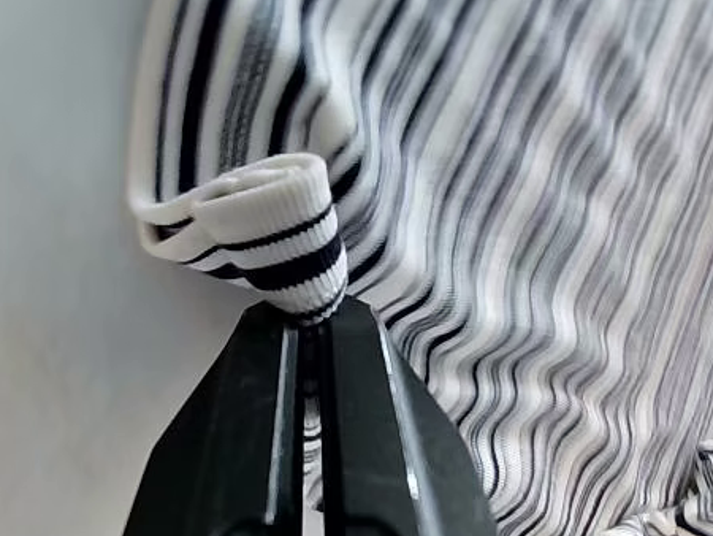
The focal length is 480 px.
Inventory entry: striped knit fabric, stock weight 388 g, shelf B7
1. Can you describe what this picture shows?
A black two-fingered gripper is holding a bunched-up bit of ribbed fabric with black, white and grey stripes, while the rest of the cloth lies rumpled on a pale surface.
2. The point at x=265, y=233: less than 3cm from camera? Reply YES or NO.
NO
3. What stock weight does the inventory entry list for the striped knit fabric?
388 g
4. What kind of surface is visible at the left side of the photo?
It is a plain, smooth, pale grey surface.
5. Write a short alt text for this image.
Black gripper fingers pinching the folded edge of a striped piece of fabric.
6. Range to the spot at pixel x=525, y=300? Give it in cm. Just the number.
15.0
